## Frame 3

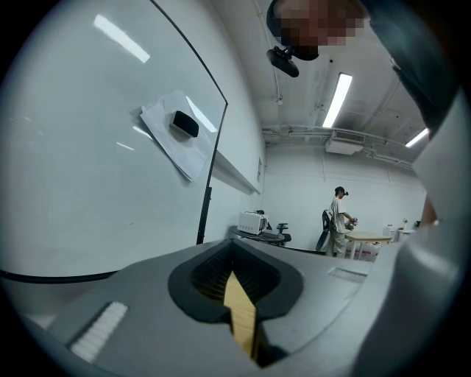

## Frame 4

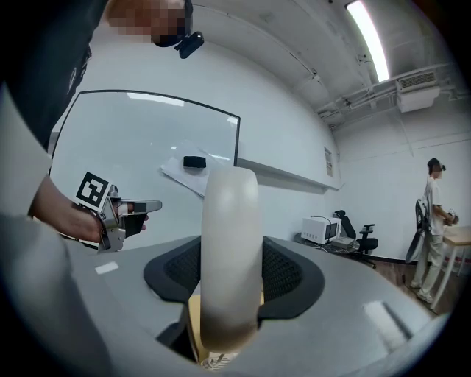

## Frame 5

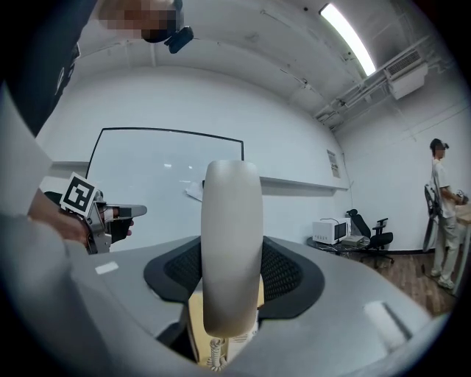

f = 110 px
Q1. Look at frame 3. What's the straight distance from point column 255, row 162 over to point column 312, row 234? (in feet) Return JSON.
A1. {"result_ft": 8.0}

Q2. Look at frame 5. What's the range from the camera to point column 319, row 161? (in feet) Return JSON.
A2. {"result_ft": 5.1}

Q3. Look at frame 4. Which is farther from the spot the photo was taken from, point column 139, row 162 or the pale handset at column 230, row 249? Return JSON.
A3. {"result": "point column 139, row 162"}

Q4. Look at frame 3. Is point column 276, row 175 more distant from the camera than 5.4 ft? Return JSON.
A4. {"result": true}

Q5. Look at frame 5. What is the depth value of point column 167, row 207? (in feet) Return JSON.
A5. {"result_ft": 2.0}

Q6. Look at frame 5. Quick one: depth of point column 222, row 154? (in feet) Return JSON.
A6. {"result_ft": 2.6}

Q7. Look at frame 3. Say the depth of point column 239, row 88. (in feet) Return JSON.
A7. {"result_ft": 4.0}

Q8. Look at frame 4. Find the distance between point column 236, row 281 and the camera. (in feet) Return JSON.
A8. {"result_ft": 0.2}

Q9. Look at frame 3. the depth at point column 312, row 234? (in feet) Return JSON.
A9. {"result_ft": 8.2}

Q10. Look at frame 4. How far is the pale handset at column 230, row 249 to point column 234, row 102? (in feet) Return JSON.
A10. {"result_ft": 3.9}

